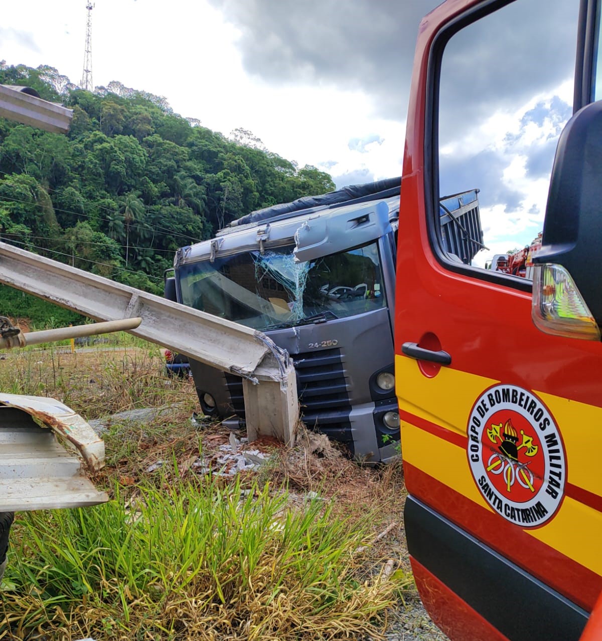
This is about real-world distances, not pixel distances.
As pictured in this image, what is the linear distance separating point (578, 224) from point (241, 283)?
159 inches

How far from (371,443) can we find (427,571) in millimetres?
2552

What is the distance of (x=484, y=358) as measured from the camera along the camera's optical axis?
1.31 meters

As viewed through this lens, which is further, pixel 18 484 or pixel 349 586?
pixel 349 586

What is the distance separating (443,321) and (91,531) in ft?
6.20

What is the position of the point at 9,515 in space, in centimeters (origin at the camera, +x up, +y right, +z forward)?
(-57, -84, 137)

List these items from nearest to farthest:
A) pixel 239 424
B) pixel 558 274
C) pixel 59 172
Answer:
pixel 558 274, pixel 239 424, pixel 59 172

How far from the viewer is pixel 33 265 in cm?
456

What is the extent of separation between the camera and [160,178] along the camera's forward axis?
44.7 meters

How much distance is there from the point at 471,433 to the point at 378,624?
1206 mm

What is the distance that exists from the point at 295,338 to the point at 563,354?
3213 mm

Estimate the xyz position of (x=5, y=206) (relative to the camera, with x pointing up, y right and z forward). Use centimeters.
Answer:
(825, -2133, 3400)

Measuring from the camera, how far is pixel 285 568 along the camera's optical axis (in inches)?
83.0

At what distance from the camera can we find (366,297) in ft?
13.6

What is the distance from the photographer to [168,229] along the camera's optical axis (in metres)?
42.2

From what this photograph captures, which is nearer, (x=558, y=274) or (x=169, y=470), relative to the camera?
(x=558, y=274)

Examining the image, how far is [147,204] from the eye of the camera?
43812 mm

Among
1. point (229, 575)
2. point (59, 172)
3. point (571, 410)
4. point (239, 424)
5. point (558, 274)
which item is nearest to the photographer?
point (558, 274)

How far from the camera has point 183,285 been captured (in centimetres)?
510

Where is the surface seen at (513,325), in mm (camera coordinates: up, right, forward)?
(-12, 553, 1227)

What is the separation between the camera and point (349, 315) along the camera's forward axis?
4.11 meters

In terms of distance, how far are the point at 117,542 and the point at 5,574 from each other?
452 mm
